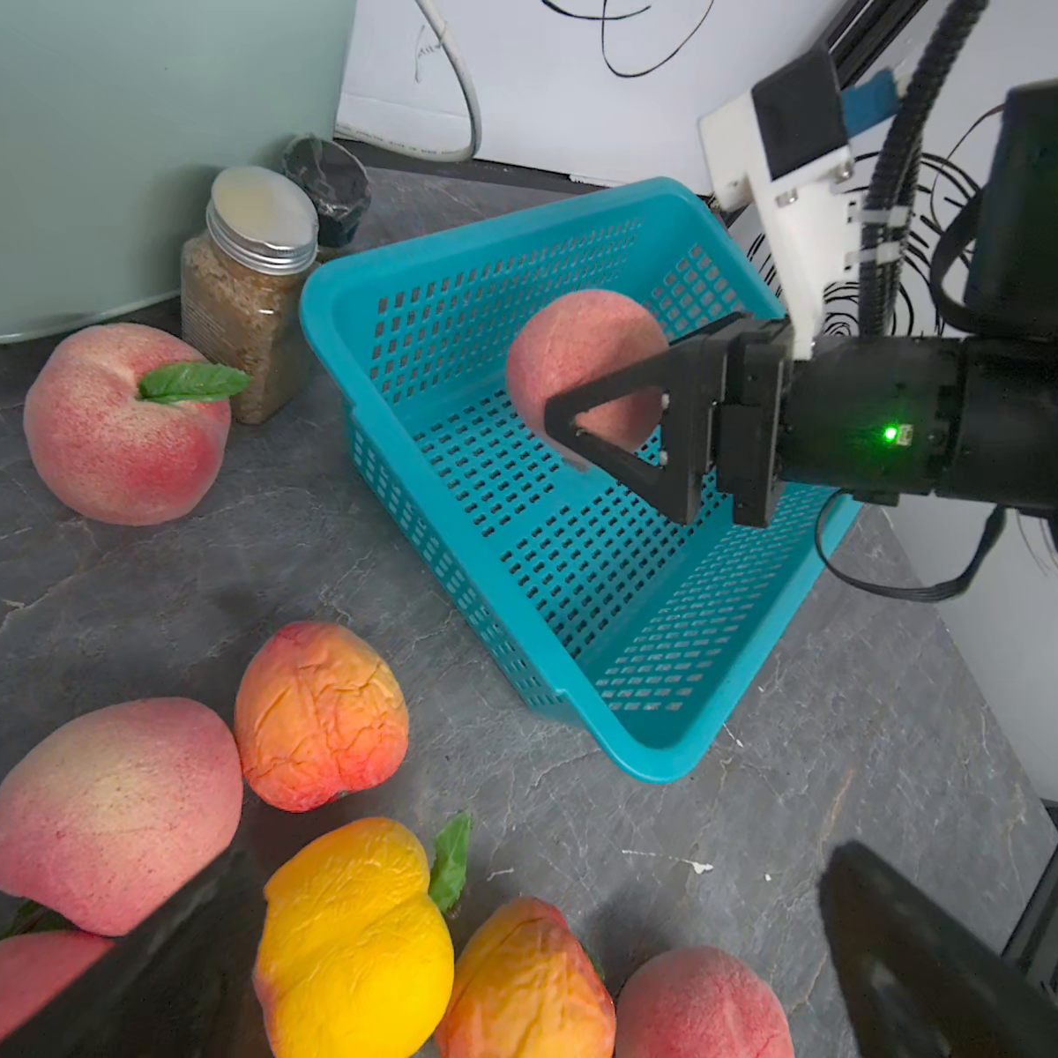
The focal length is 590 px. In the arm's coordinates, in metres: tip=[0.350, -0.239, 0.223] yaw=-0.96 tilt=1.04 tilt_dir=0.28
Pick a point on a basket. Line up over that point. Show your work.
Basket: at (630, 614)
Where the gripper would land: (332, 871)
Offset right in the picture ≈ 0.184 m
Offset up in the picture ≈ 0.143 m
Picture right, in the arm's axes = (cos(yaw), sin(yaw)) = (cos(-0.96), sin(-0.96)) = (0.574, -0.819)
Picture up, in the arm's axes = (-sin(yaw), cos(yaw)) = (0.819, 0.574)
Move = offset right × picture right + offset up × picture up = 0.184 × (0.574, -0.819) + 0.143 × (0.819, 0.574) = (0.223, -0.069) m
New position = tip + move = (0.350, -0.239) + (0.223, -0.069) = (0.573, -0.308) m
Length of the move = √(0.223² + (-0.069)²) = 0.233 m
Already lined up (within 0.02 m)? 0.233 ≥ 0.02, so no
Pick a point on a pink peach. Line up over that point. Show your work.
Pink peach: at (8, 979)
Where the gripper would land: (332, 871)
Offset right in the picture ≈ -0.087 m
Offset up in the picture ≈ -0.025 m
Picture right, in the arm's axes = (cos(yaw), sin(yaw)) = (cos(-0.96), sin(-0.96)) = (0.574, -0.819)
Picture up, in the arm's axes = (-sin(yaw), cos(yaw)) = (0.819, 0.574)
Move = offset right × picture right + offset up × picture up = -0.087 × (0.574, -0.819) + (-0.025) × (0.819, 0.574) = (-0.070, 0.057) m
New position = tip + move = (0.350, -0.239) + (-0.070, 0.057) = (0.280, -0.182) m
Length of the move = √((-0.070)² + 0.057²) = 0.090 m
Already lined up (within 0.02 m)? 0.090 ≥ 0.02, so no
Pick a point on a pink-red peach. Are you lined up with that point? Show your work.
Pink-red peach: at (125, 457)
Where the gripper would land: (332, 871)
Offset right in the picture ≈ -0.102 m
Offset up in the picture ≈ 0.134 m
Picture right, in the arm's axes = (cos(yaw), sin(yaw)) = (cos(-0.96), sin(-0.96)) = (0.574, -0.819)
Picture up, in the arm's axes = (-sin(yaw), cos(yaw)) = (0.819, 0.574)
Move = offset right × picture right + offset up × picture up = -0.102 × (0.574, -0.819) + 0.134 × (0.819, 0.574) = (0.051, 0.160) m
New position = tip + move = (0.350, -0.239) + (0.051, 0.160) = (0.401, -0.079) m
Length of the move = √(0.051² + 0.160²) = 0.168 m
Lined up (within 0.02 m)? 0.168 ≥ 0.02, so no
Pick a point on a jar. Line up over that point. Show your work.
Jar: at (249, 258)
Where the gripper would land: (332, 871)
Offset right in the picture ≈ -0.078 m
Offset up in the picture ≈ 0.208 m
Picture right, in the arm's axes = (cos(yaw), sin(yaw)) = (cos(-0.96), sin(-0.96)) = (0.574, -0.819)
Picture up, in the arm's axes = (-sin(yaw), cos(yaw)) = (0.819, 0.574)
Move = offset right × picture right + offset up × picture up = -0.078 × (0.574, -0.819) + 0.208 × (0.819, 0.574) = (0.126, 0.183) m
New position = tip + move = (0.350, -0.239) + (0.126, 0.183) = (0.476, -0.056) m
Length of the move = √(0.126² + 0.183²) = 0.222 m
Already lined up (within 0.02 m)? 0.222 ≥ 0.02, so no
